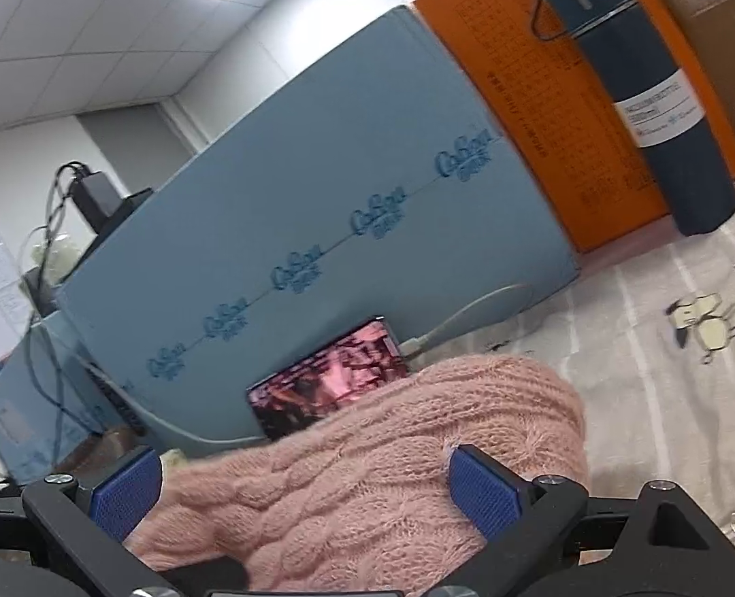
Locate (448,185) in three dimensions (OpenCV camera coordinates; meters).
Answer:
(0.068, -0.094, 0.411)

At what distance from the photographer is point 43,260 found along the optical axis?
54.3 centimetres

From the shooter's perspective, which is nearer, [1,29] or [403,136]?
[403,136]

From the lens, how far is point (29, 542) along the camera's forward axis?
70 mm

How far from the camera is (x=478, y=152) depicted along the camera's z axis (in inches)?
15.81

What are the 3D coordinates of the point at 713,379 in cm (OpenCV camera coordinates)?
(15.1, 3.1, 18.0)

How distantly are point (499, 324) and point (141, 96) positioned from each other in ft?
13.87

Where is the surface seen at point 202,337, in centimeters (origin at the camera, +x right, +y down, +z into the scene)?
(-16.0, 3.7, 47.5)

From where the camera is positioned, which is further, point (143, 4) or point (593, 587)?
point (143, 4)

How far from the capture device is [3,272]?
2.21m

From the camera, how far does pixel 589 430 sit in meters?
0.22

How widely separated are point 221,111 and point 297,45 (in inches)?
35.67

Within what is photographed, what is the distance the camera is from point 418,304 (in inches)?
17.28

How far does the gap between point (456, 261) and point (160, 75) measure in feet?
13.30

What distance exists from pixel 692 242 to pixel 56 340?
65.8cm

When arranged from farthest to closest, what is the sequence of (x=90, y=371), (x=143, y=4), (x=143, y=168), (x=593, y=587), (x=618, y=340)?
1. (x=143, y=168)
2. (x=143, y=4)
3. (x=90, y=371)
4. (x=618, y=340)
5. (x=593, y=587)

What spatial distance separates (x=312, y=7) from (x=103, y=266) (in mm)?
3865

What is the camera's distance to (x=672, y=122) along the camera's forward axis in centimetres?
30.6

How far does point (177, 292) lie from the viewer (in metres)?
0.47

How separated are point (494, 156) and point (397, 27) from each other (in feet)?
0.44

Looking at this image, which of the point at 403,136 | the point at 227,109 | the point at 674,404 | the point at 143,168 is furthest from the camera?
the point at 227,109

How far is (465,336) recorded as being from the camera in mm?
431

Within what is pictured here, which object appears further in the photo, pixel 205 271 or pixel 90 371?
pixel 90 371
